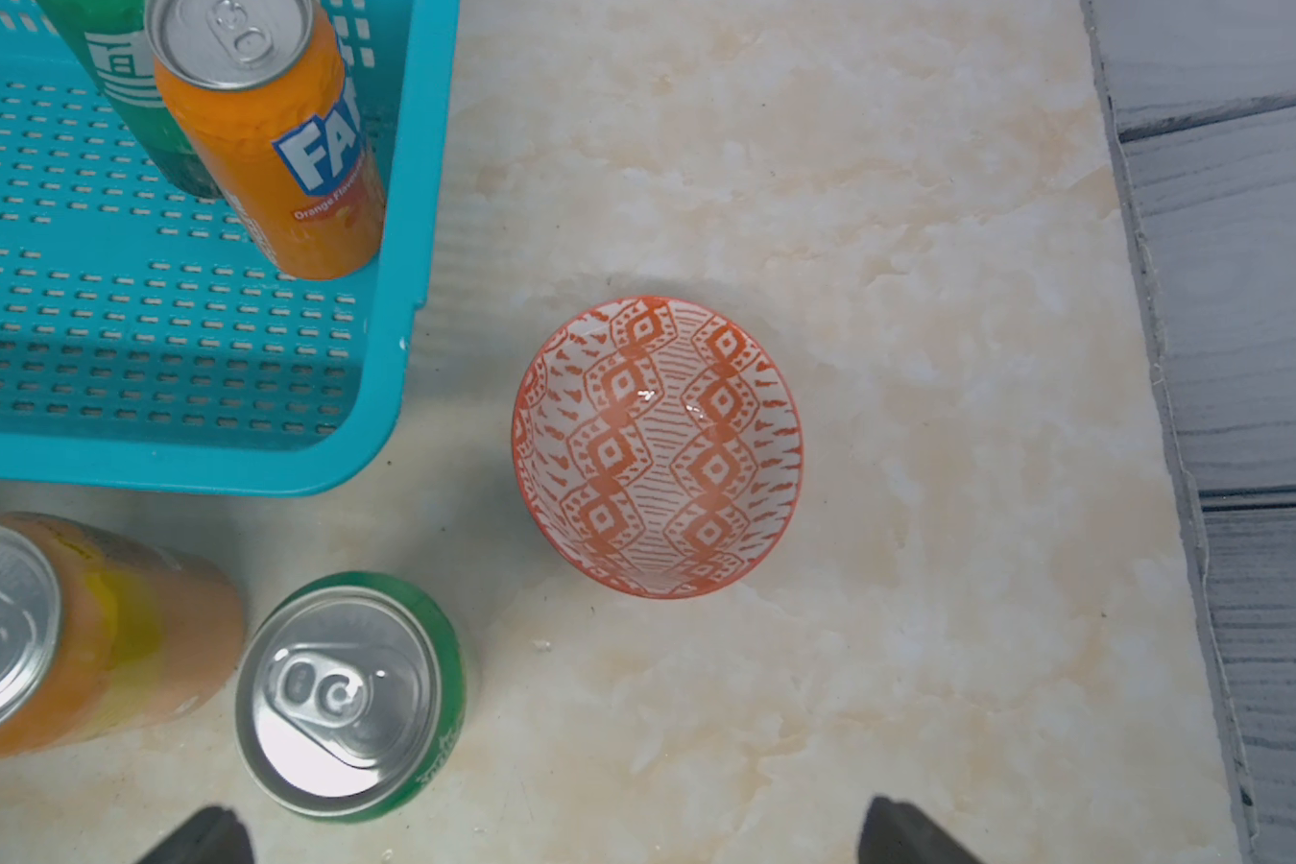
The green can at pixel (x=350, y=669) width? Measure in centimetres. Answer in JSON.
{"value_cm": 6.1}
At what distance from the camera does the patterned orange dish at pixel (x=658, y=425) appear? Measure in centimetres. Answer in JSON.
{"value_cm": 29.9}
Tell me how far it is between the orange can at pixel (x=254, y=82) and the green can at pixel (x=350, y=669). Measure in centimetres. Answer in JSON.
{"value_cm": 17.4}
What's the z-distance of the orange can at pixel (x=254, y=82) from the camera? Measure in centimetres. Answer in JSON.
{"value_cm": 20.7}
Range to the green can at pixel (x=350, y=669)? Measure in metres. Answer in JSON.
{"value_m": 0.173}
